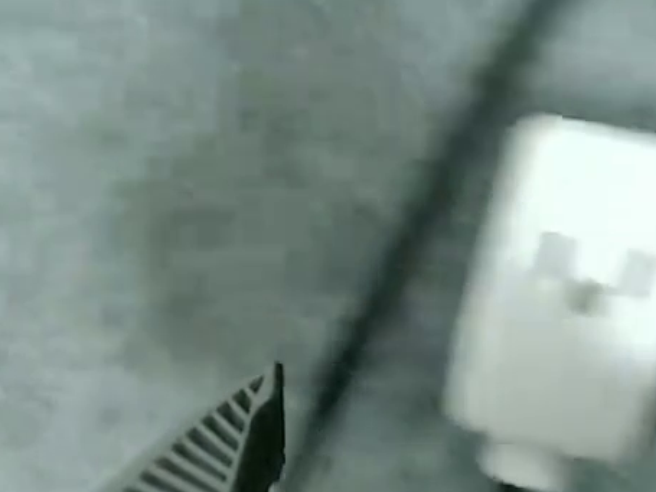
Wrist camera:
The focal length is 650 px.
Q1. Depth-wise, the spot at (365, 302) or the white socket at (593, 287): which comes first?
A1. white socket at (593, 287)

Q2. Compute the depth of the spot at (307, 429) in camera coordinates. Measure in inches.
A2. 5.1

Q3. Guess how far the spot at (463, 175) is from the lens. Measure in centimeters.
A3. 12.0

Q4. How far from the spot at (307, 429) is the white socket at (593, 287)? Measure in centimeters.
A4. 6.3

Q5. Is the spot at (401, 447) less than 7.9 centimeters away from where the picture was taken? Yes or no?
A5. no

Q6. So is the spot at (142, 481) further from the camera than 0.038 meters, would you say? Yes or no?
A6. yes

